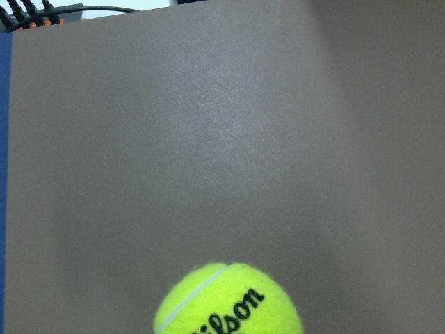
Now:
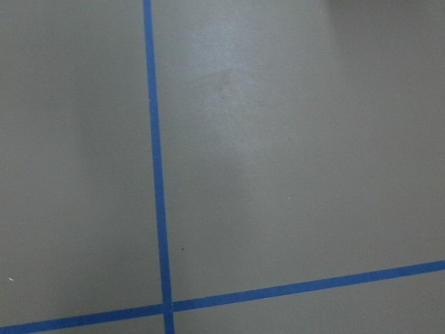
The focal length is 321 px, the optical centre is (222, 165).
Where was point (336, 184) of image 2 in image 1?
out of view
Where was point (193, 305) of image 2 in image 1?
out of view
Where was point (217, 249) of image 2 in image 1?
out of view
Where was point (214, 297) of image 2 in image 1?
out of view
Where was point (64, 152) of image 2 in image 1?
out of view
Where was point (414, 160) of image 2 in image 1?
out of view
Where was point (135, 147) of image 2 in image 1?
out of view
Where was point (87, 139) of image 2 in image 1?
out of view
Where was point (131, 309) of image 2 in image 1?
out of view
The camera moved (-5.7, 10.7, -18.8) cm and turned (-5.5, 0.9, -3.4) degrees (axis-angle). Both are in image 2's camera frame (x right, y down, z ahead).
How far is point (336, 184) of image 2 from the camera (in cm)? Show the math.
Match in image 1: out of view, so can't triangulate
Depth: about 37.0 cm
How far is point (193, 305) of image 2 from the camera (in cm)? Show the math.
Match in image 1: out of view, so can't triangulate
Depth: about 33.7 cm
